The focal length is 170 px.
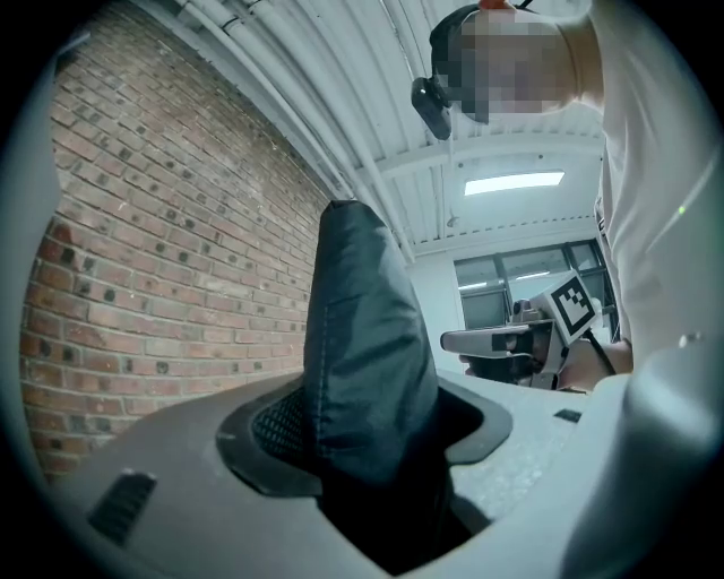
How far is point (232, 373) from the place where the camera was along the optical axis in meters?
0.51

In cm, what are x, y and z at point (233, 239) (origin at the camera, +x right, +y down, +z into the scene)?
(-53.9, -20.2, 59.1)

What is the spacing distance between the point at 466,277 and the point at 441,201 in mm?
1620

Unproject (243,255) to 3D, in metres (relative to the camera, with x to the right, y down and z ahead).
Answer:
(-0.512, -0.140, 0.633)

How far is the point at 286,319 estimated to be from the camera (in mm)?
813

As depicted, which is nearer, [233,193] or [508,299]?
[233,193]

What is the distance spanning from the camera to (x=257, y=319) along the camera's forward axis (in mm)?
659

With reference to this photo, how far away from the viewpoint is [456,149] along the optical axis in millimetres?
1193

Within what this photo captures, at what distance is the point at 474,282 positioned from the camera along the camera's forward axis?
293.3cm

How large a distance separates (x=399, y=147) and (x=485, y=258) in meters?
2.71

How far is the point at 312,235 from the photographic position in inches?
43.88

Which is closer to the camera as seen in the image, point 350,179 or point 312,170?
point 312,170

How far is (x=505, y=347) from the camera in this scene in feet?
0.50

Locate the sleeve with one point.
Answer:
(362, 362)

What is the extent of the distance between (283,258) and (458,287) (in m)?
2.78

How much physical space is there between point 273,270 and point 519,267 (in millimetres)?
3977

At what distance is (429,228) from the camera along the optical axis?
277.4 centimetres

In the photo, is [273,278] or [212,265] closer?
[212,265]
